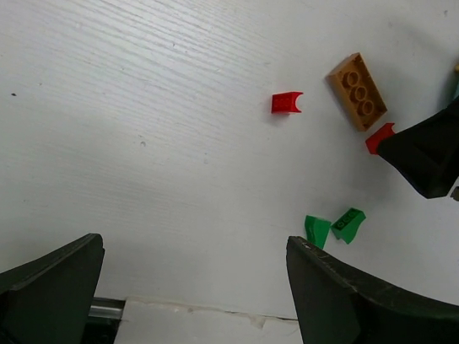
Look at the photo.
Prompt: Of the right or left border of the picture, which does the orange lego at (352, 83) sit nearer to?
Response: right

Prompt: Would a small move of the gripper to the camera's left take it farther from the orange lego at (352, 83)?
Response: yes

Prompt: Sweeping left in the camera image, does the gripper travel toward or away from the small red lego at (376, 137)?
Response: away from

Prompt: To push the small red lego at (376, 137) aside, should the gripper travel along the right or left part of the frame?
Response: right

Prompt: Cropping away the lower part of the picture bit by bit, which of the orange lego at (352, 83) or the small red lego at (376, 137) is the last to remain?
Response: the orange lego

